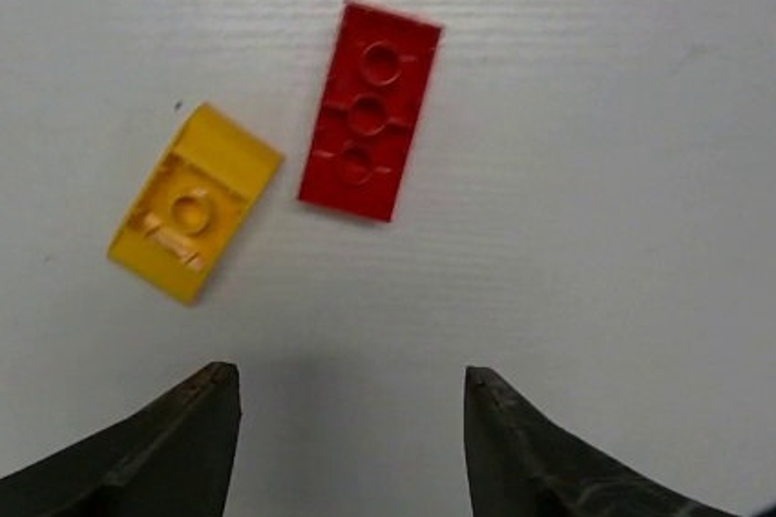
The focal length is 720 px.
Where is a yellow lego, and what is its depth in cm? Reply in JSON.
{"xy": [214, 168], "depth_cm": 22.7}
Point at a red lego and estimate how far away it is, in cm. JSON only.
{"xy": [384, 50], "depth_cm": 22.1}
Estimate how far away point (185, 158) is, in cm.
22.5
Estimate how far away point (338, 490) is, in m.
0.283
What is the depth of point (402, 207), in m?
0.256
